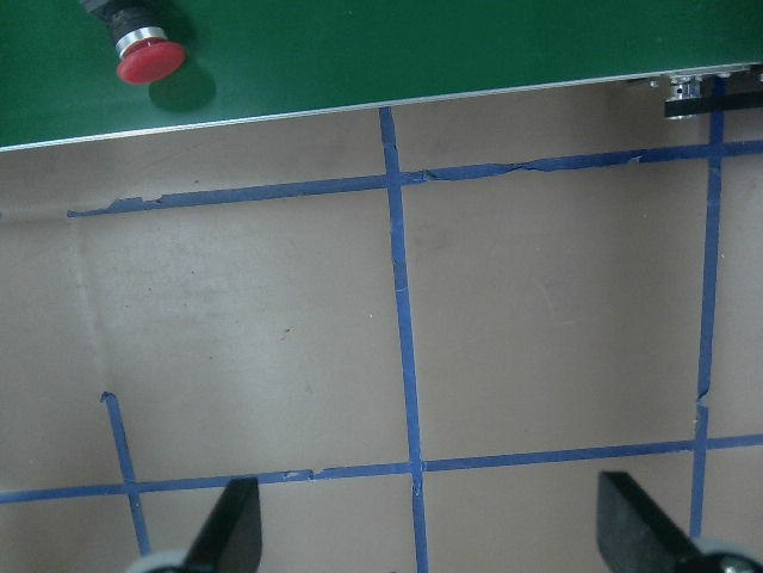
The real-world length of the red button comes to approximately 39 millimeters.
